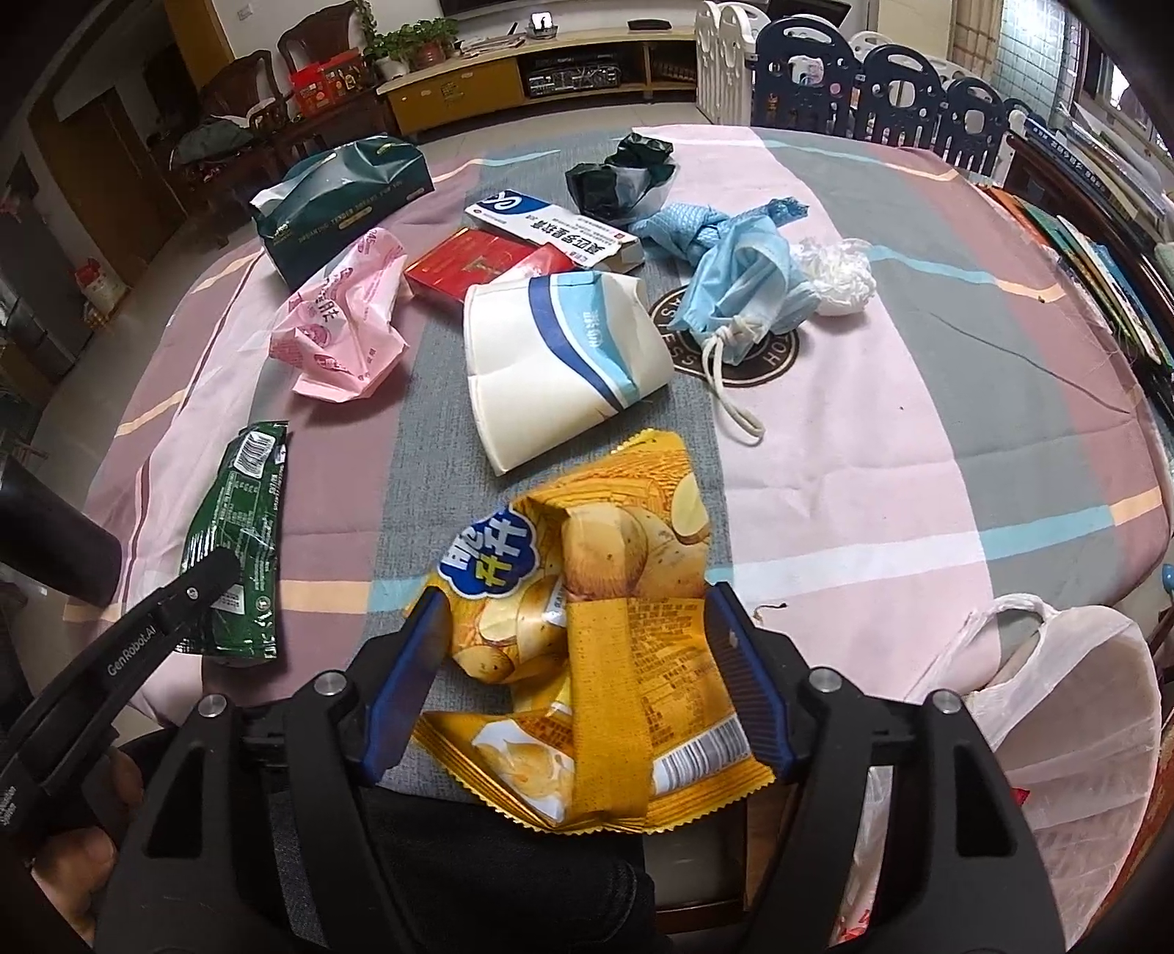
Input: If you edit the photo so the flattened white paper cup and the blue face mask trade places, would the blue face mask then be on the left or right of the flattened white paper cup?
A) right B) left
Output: B)
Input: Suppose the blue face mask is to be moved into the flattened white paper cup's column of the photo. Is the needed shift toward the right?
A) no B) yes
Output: A)
